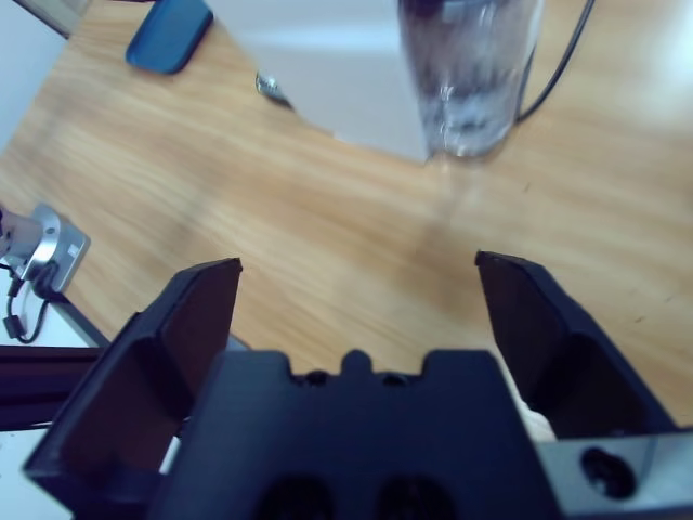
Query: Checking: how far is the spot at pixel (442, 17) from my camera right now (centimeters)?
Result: It's about 18 cm away.
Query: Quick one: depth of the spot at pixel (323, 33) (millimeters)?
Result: The camera is 231 mm from the spot at pixel (323, 33).
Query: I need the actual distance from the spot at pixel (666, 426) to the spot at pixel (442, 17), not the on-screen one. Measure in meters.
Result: Approximately 0.21 m.
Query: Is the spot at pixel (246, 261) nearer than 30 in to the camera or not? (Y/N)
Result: Y
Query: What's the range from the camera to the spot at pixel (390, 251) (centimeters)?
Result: Its depth is about 34 cm.
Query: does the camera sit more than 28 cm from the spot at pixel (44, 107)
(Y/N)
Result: Y
